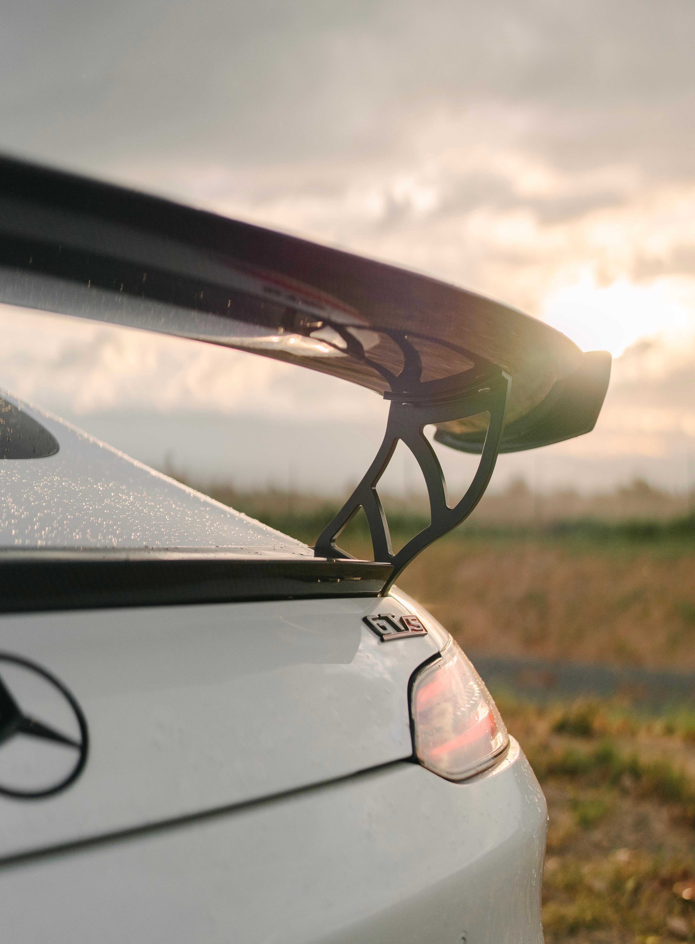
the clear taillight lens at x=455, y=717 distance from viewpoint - 1052mm
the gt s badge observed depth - 1068mm
